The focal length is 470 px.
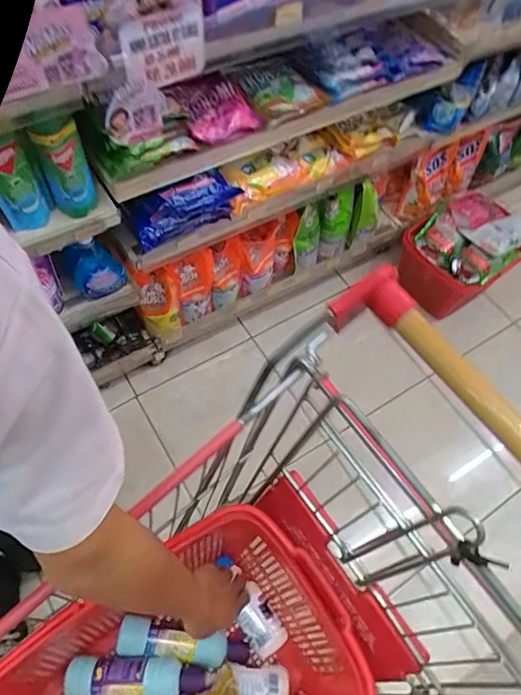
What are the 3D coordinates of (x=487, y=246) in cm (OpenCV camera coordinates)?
(72.7, -32.3, 151.9)

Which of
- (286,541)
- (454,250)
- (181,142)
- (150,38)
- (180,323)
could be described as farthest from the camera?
(454,250)

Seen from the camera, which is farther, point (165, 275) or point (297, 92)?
point (165, 275)

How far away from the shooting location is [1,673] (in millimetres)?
527

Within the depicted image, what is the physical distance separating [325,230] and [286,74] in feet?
1.76

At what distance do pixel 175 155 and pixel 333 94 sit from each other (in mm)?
434

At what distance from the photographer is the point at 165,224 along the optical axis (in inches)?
40.42

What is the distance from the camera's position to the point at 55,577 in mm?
362

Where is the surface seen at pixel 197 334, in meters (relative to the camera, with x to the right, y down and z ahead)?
(-0.197, -0.040, 1.492)

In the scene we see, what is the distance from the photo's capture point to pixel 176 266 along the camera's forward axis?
3.948 feet

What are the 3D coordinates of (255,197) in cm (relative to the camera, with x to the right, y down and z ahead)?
(-1.1, -36.5, 115.4)

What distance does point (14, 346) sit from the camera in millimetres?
211

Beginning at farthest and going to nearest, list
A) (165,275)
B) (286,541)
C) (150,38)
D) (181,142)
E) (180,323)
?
(180,323), (165,275), (181,142), (150,38), (286,541)

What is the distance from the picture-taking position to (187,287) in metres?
1.32

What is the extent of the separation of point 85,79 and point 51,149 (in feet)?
0.43

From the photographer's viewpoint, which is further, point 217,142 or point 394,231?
point 394,231

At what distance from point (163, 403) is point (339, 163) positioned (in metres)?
0.91

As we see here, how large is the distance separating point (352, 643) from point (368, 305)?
1.338ft

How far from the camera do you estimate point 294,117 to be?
1.05 metres

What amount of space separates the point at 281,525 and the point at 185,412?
95.6cm

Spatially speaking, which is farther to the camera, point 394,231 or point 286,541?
point 394,231

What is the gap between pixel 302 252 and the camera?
147.4cm

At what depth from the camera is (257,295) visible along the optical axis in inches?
60.57
